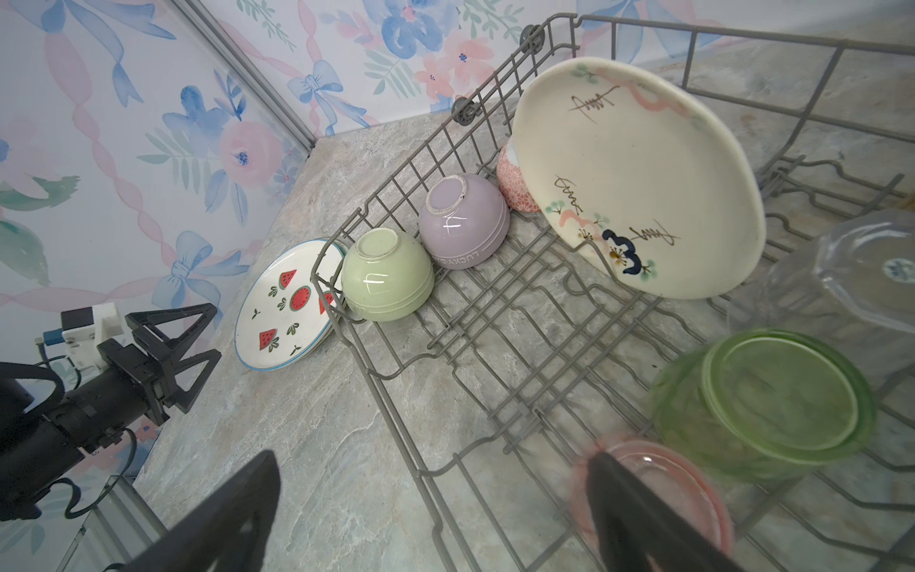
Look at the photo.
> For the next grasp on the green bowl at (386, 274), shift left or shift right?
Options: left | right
left
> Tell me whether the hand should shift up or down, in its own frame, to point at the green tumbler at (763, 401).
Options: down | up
down
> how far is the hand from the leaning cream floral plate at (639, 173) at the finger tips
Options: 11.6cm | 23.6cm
23.6cm
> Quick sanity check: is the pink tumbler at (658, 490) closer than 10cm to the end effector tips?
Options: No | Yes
Yes
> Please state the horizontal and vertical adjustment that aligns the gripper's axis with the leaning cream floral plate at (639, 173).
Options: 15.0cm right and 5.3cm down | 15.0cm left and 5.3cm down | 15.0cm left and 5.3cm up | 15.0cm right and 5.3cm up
15.0cm right and 5.3cm up
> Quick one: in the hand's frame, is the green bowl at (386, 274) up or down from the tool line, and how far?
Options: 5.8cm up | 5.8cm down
5.8cm down
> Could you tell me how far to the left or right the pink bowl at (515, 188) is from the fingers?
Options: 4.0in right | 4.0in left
4.0in right
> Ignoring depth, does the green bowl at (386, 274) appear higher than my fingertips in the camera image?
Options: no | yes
yes
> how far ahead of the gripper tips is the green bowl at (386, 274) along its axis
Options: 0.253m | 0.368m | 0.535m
0.253m
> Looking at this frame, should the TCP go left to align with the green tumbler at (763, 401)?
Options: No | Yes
No
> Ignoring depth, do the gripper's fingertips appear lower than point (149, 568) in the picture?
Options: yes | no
no
